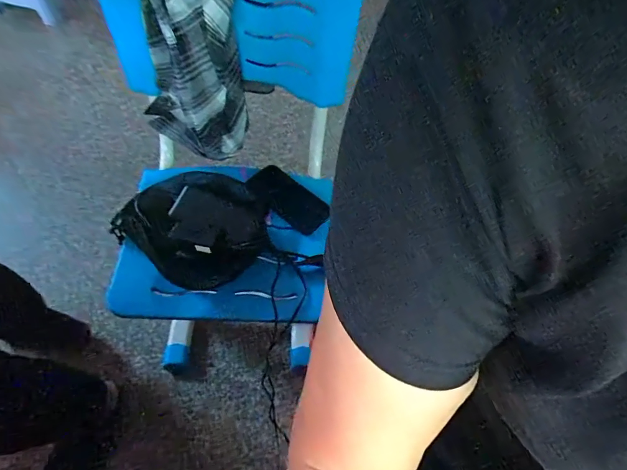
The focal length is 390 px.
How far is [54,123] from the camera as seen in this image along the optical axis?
1.447 meters

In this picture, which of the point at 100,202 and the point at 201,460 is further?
the point at 100,202

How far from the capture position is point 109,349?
0.932m

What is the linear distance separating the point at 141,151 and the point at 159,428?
2.856ft

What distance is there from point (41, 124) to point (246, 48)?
4.061ft

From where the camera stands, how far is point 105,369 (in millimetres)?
892

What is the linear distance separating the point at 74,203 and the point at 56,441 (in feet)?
2.305

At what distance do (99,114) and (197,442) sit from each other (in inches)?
47.55

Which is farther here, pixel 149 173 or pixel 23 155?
pixel 23 155

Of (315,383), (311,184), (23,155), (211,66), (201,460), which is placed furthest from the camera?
(23,155)

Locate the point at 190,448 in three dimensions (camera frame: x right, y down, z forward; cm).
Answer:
(-27.9, 48.2, 88.4)

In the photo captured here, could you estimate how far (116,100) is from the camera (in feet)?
4.949

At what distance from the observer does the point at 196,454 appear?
0.879 m

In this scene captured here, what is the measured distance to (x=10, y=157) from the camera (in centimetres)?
131.6

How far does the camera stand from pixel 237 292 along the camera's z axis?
670mm

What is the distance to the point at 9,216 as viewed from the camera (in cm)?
111.0

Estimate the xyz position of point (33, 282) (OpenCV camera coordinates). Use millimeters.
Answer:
(-736, 125, 1031)

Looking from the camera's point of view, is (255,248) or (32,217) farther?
(32,217)

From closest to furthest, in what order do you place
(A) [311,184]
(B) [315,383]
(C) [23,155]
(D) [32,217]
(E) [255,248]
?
(B) [315,383] → (E) [255,248] → (A) [311,184] → (D) [32,217] → (C) [23,155]

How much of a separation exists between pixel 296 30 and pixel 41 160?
113.7 centimetres

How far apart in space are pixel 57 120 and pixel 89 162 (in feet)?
0.973

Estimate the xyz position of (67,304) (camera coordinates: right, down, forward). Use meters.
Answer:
(-0.643, 0.181, 1.024)

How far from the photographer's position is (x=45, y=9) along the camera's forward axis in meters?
1.899
